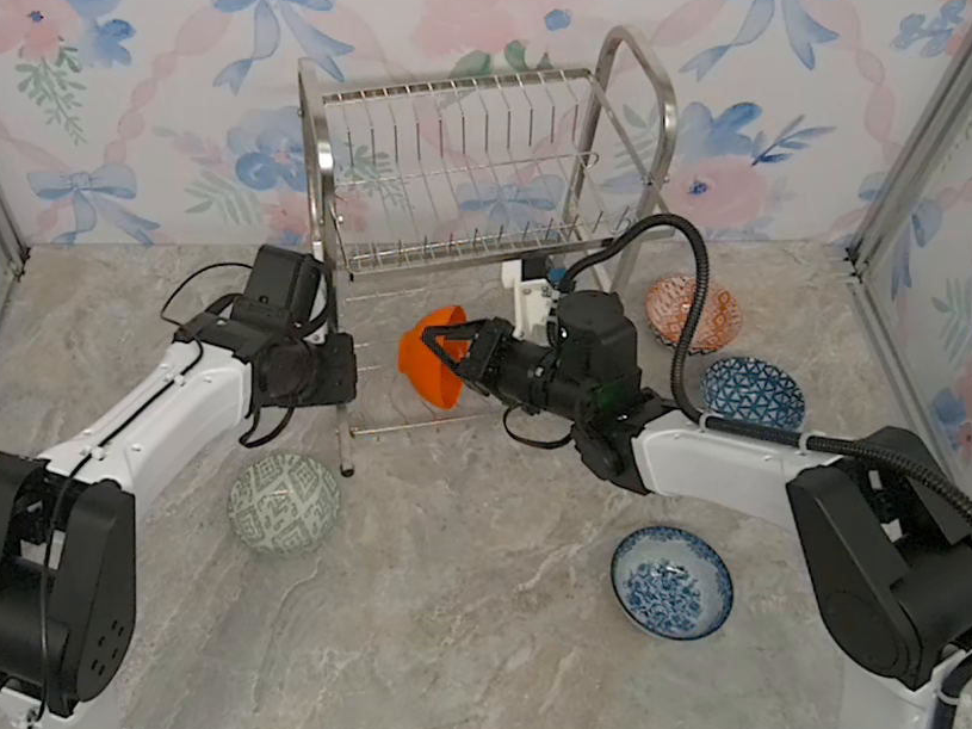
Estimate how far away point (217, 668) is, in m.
0.87
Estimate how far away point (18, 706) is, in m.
0.53
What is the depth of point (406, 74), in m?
1.05
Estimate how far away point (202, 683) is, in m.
0.87
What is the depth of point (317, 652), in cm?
88.5
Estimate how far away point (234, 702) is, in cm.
85.6
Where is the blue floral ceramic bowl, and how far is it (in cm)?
(669, 582), 91.5 cm
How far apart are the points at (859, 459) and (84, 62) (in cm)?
90.3
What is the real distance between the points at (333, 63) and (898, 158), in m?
0.72
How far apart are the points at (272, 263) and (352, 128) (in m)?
0.43
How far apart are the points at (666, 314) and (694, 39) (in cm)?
33.2
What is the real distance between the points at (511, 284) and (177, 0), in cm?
49.0
